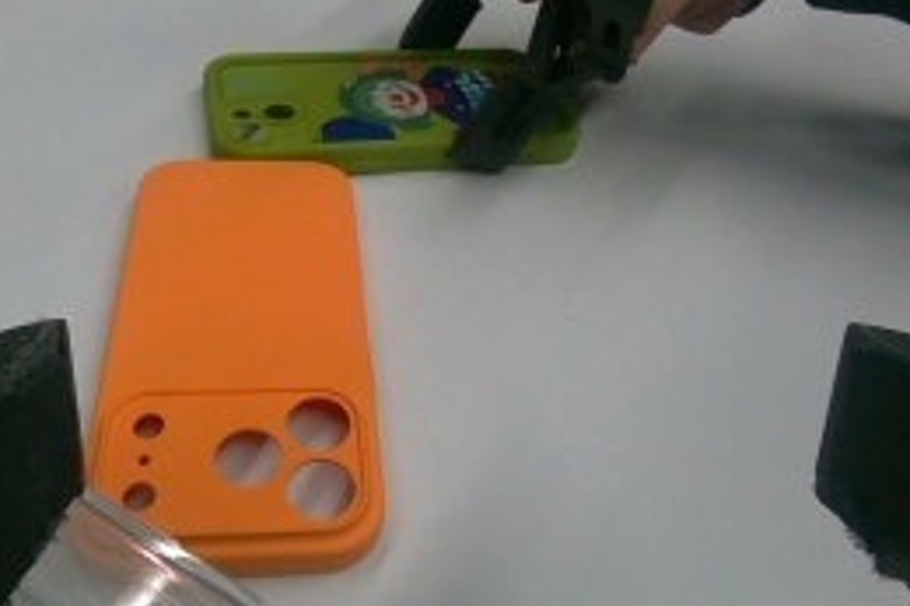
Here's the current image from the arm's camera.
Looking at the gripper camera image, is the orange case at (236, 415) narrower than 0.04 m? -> No.
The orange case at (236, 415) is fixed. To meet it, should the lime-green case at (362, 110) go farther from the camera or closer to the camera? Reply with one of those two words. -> Closer.
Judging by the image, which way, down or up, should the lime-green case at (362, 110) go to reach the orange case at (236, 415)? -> Down.
